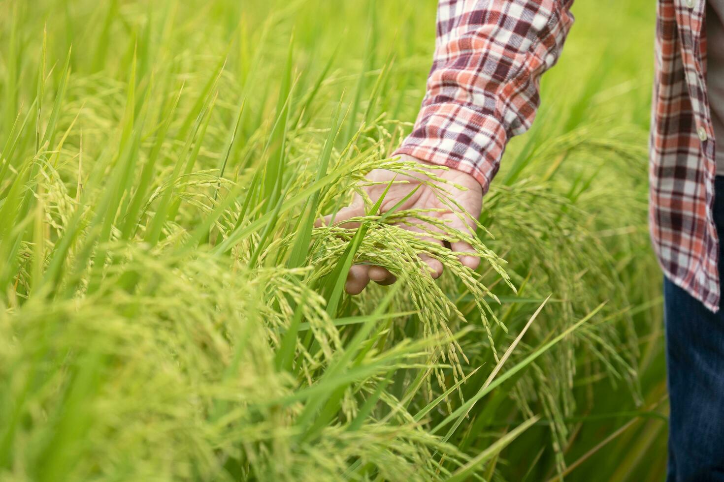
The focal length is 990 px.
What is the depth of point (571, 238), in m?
1.332
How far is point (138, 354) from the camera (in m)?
0.743
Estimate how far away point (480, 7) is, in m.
1.161
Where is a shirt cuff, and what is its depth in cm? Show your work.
Pixel: (458, 140)
Endpoints: (413, 129), (502, 153)
Size in pixels = sqrt((502 - 413)^2 + (153 - 129)^2) = 92 px
True size: about 10.5 cm
Distance from the camera = focal length * true size / size in pixels = 990 * 10.5 / 92 = 113.0 cm
